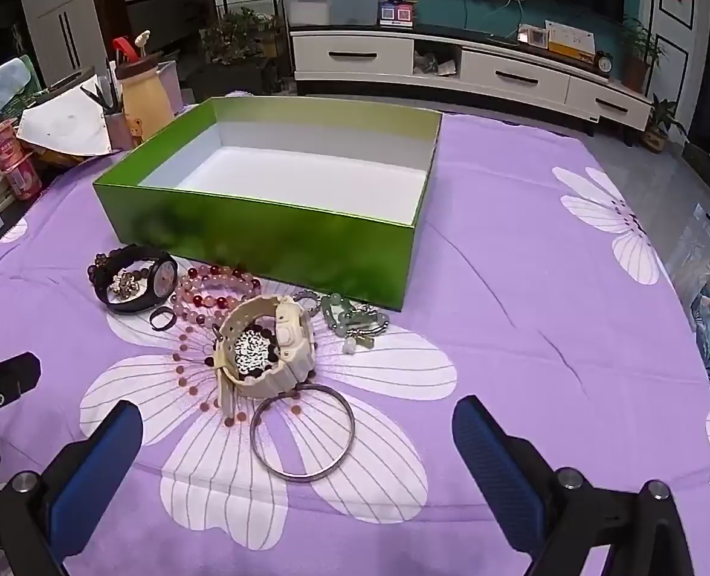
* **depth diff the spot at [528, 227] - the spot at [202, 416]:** 14 cm.
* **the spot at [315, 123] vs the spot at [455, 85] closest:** The spot at [315, 123].
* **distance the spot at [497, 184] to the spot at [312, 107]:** 22 cm.
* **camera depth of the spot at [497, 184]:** 39 cm.
